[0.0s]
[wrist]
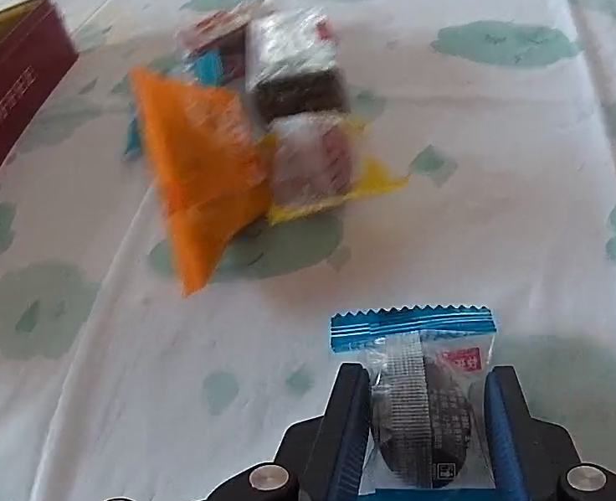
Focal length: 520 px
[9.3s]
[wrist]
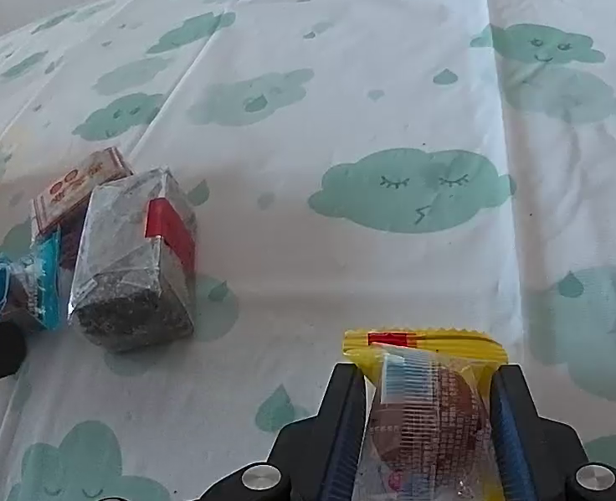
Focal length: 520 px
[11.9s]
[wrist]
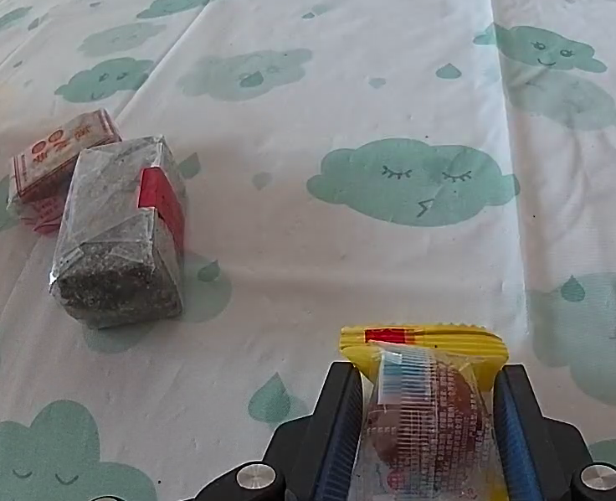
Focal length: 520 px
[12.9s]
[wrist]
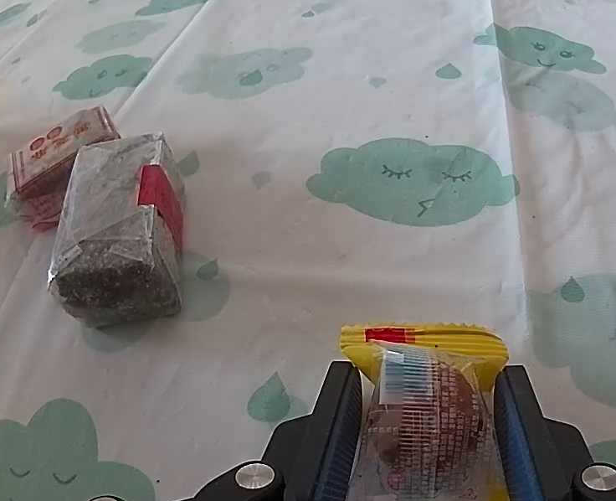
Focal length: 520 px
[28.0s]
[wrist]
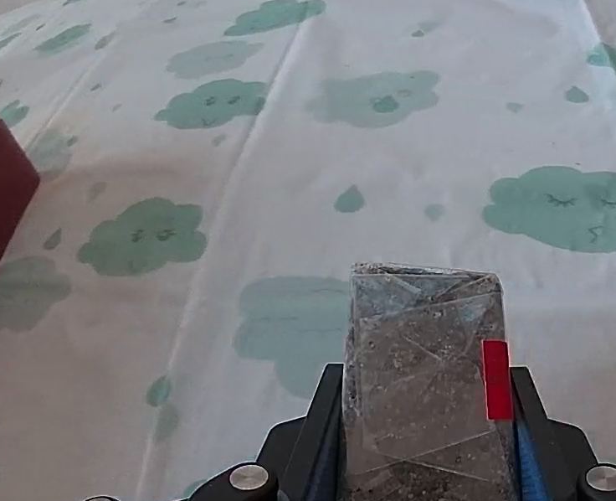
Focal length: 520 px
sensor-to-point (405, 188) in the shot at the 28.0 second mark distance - 0.198 metres
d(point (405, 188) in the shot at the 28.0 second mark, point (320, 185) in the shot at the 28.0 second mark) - 0.035 metres
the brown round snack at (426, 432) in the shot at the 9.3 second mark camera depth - 0.102 metres
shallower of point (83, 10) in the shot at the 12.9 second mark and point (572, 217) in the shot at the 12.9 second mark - point (572, 217) in the shot at the 12.9 second mark
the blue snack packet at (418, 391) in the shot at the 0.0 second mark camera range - 0.108 metres
